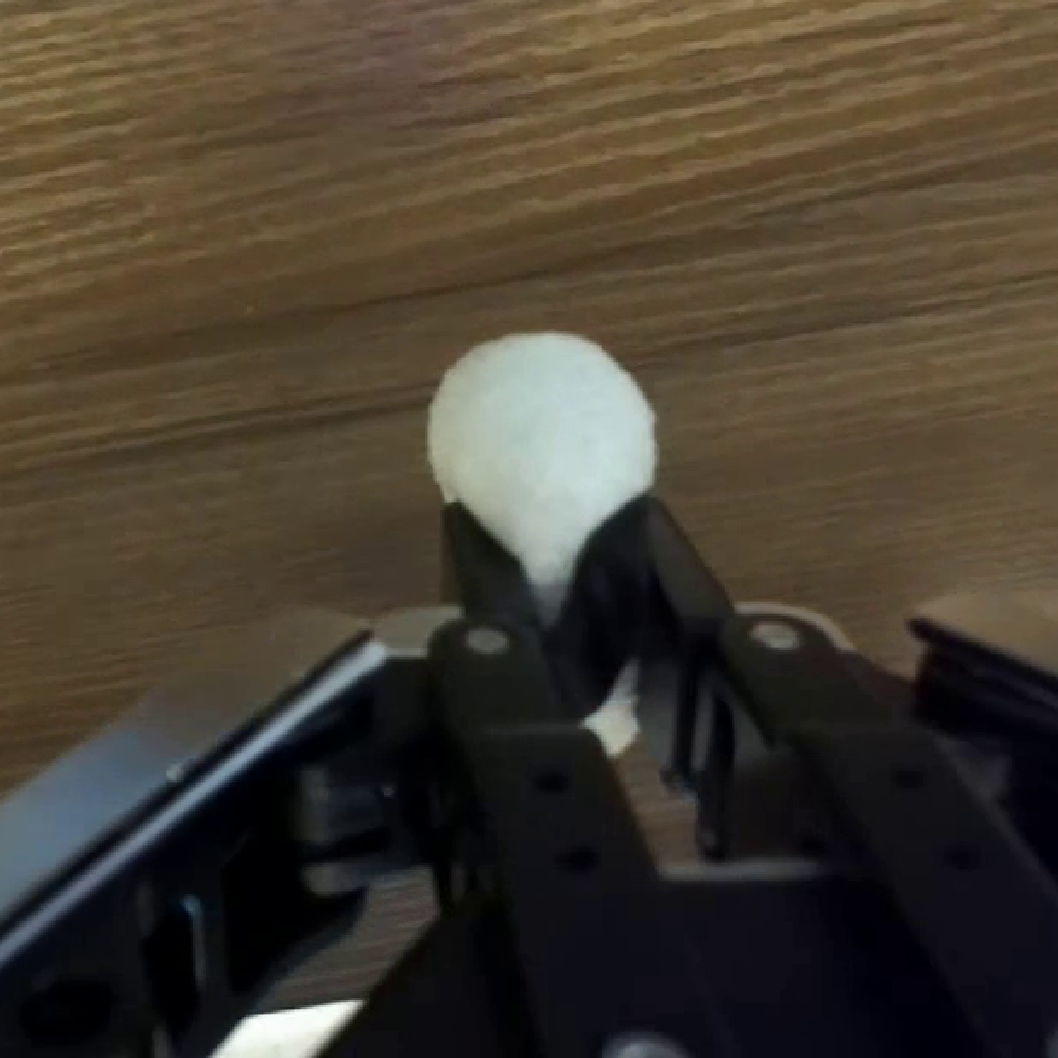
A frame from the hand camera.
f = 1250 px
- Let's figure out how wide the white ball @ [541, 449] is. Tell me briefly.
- I'd estimate 1.1 in.
